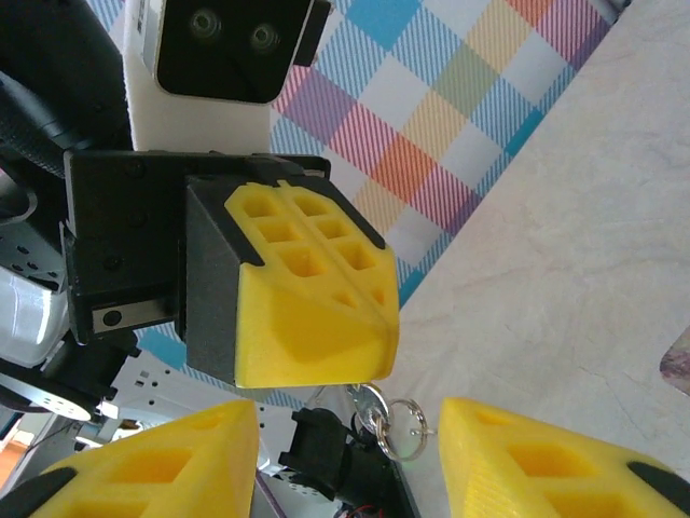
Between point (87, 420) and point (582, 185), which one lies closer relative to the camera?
point (87, 420)

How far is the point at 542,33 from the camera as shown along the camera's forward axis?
70.0cm

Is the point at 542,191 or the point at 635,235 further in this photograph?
the point at 542,191

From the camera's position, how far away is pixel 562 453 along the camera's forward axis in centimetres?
6.9

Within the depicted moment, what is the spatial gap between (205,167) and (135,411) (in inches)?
14.47

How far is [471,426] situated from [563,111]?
68.3 cm

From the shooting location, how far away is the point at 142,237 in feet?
0.431

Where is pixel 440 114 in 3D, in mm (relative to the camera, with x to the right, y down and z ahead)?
(170, -246, 715)

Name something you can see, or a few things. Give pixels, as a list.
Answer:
- key (372,396)

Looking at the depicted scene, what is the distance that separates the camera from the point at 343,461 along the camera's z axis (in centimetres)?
48.5

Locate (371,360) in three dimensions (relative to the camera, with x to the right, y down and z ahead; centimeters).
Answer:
(0.8, 2.4, 10.2)

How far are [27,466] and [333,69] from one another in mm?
900

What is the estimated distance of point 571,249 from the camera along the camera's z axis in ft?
1.544

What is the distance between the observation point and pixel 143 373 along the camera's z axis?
0.434 meters

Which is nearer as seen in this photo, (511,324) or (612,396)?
(612,396)

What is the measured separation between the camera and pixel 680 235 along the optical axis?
0.371 m

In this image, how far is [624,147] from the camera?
19.06 inches

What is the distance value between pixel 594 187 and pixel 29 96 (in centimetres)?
53.3
